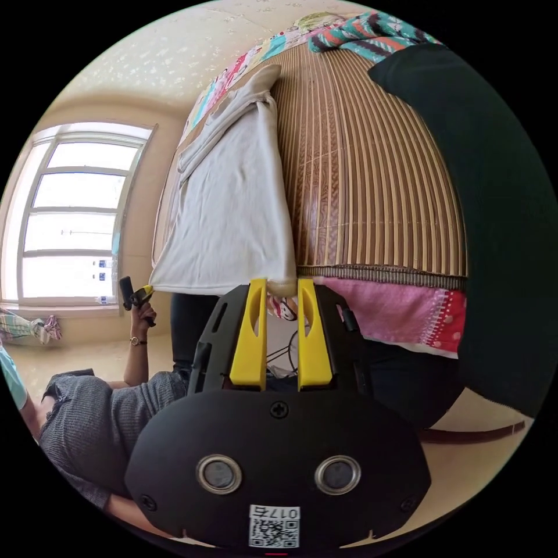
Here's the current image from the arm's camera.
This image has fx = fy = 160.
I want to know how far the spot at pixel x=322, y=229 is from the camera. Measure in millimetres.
Roughly 195 mm.

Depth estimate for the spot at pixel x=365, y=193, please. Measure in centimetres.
Somewhere near 15.5 cm.

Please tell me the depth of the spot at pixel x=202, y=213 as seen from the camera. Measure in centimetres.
Close to 39.7 cm.

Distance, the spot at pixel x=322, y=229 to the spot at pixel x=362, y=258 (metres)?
Looks like 0.065 m.

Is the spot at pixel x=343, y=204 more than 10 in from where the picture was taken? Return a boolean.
False

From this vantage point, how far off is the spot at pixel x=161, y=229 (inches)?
Somewhere near 32.8 in.

